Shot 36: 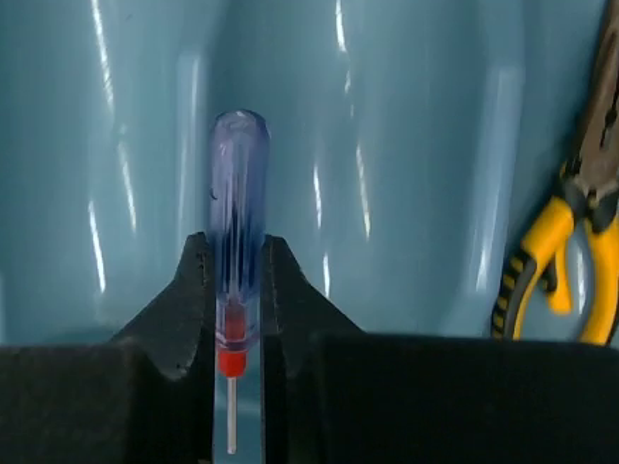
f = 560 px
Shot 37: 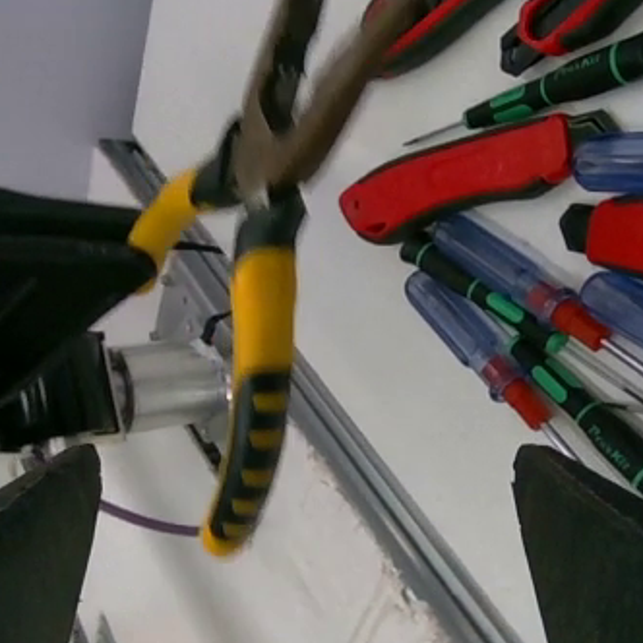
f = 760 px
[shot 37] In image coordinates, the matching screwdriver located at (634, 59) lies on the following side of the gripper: right.
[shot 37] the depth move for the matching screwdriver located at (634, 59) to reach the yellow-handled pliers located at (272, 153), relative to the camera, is closer
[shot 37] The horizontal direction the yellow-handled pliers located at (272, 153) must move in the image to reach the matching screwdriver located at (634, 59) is right.
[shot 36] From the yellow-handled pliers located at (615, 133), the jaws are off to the left as seen in the photo.
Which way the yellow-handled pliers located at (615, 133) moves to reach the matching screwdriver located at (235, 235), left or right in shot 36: left.
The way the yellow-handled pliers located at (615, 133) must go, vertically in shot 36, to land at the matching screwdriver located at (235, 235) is down.
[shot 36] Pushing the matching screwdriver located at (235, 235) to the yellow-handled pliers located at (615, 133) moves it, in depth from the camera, farther
